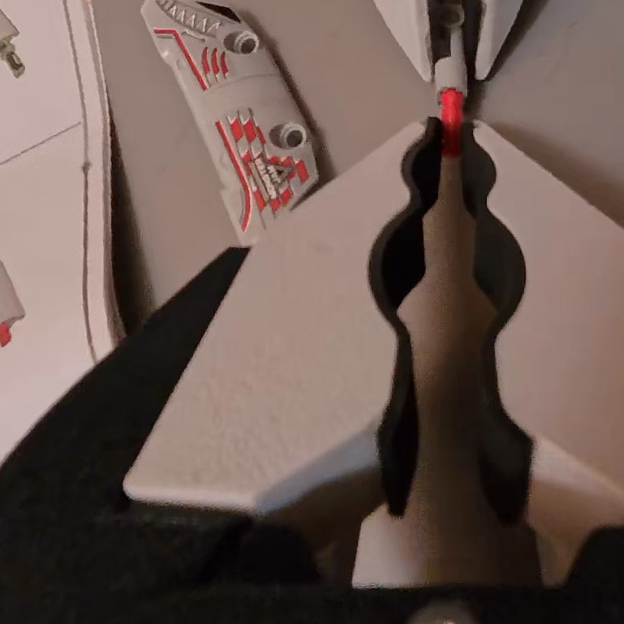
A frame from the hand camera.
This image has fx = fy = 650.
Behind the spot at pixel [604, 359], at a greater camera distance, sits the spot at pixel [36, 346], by 10.8 cm.
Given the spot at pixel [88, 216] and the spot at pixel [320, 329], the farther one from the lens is the spot at pixel [88, 216].
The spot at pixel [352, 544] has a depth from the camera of 14.4 cm.
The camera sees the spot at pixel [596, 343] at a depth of 7.8 cm.
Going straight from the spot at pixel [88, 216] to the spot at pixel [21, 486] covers 12.5 cm.
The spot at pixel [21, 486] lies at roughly 7.7 cm from the camera.
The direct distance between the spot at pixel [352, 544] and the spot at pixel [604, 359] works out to 8.2 cm.
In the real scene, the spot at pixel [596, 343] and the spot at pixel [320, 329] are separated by 3.5 cm, point to point.
